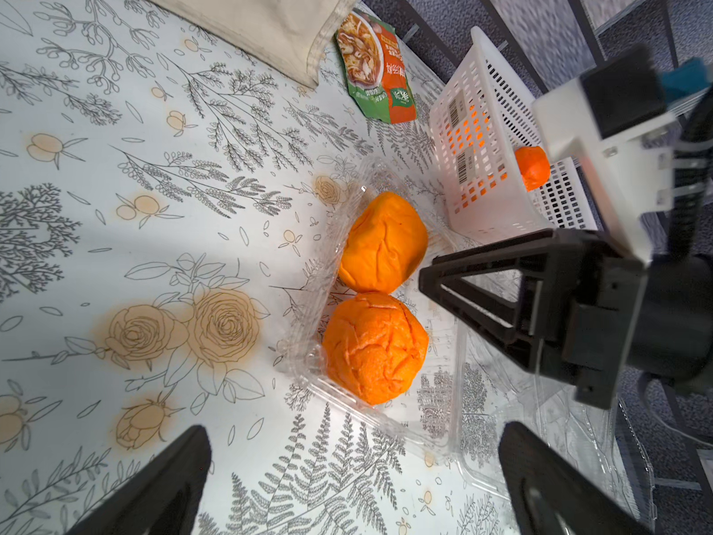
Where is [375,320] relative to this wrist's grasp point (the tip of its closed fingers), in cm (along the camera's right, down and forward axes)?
(1.3, -2.0, 8.7)

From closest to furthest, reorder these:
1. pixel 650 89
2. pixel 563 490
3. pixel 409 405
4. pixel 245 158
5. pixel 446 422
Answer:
pixel 563 490 → pixel 650 89 → pixel 245 158 → pixel 409 405 → pixel 446 422

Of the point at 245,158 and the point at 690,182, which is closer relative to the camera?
the point at 690,182

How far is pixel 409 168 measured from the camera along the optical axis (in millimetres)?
374

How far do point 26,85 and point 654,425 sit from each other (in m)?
0.942

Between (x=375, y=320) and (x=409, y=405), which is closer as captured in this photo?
(x=375, y=320)

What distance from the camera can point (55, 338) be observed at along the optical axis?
12.7 centimetres

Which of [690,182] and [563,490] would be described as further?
[690,182]

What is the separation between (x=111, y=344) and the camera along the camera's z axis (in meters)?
0.139

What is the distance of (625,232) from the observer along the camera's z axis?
0.466 feet

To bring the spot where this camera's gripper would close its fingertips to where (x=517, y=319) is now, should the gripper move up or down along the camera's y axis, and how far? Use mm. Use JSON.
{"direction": "up", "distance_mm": 23}

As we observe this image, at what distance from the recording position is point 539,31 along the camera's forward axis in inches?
20.91

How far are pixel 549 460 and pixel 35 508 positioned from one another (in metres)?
0.177

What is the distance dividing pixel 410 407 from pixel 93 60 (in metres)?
0.308

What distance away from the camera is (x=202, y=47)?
22.2 cm

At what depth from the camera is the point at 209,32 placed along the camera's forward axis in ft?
0.758

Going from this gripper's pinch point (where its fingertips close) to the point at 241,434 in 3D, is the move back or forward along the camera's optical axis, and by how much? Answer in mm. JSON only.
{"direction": "forward", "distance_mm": 69}

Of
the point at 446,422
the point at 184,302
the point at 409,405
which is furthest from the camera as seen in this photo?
the point at 446,422

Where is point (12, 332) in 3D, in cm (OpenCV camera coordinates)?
(-14.0, 2.5, 12.0)

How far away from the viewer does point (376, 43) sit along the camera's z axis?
37.0cm

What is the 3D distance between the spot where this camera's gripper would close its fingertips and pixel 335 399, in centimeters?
12.0

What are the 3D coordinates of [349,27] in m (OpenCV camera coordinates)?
(-0.009, -0.267, 0.356)

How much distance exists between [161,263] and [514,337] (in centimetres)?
20.0

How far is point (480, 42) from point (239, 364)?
422mm

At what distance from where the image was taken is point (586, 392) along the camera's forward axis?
0.145 metres

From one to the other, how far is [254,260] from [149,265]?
5.9 cm

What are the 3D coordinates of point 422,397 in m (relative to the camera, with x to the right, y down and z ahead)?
(0.058, 0.107, 0.268)
